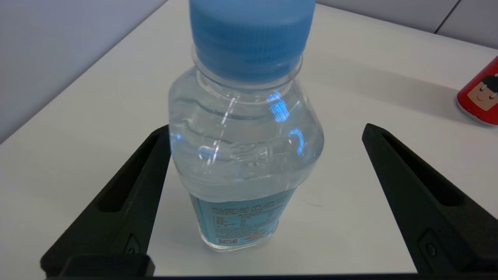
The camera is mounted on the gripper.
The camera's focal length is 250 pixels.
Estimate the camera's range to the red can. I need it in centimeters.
26.8 centimeters
